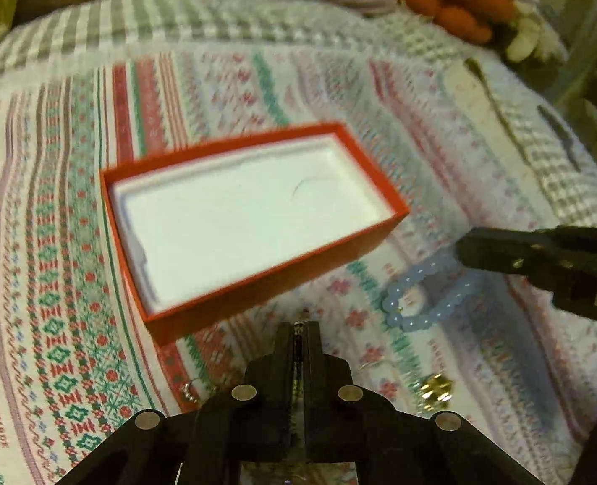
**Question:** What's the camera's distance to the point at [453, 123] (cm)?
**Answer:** about 36.4cm

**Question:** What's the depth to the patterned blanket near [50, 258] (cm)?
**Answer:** about 14.9cm

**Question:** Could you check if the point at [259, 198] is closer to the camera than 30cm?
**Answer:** yes

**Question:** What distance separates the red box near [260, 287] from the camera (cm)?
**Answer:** about 15.5cm

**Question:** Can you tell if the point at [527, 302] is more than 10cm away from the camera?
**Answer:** yes

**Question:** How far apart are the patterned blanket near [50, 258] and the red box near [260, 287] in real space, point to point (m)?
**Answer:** about 0.149m

